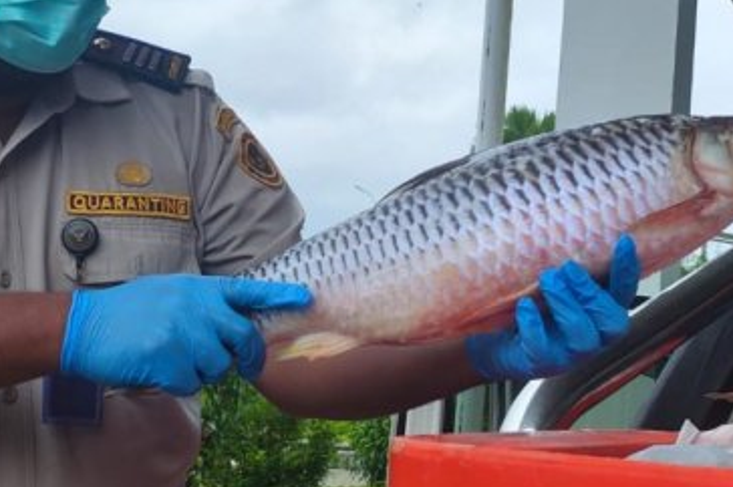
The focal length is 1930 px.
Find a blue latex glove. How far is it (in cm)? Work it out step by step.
Position in the image: (172, 331)
Edges: (63, 347), (313, 300)
Size in the image = √((313 − 63)² + (347 − 300)²) = 254 px
Real size ≈ 18.4 cm
Depth = focal length × real size ÷ size in the image = 1930 × 18.4 ÷ 254 = 139.8 cm
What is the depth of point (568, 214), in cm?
132.9
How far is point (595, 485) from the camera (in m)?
0.983
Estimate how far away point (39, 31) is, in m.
1.583
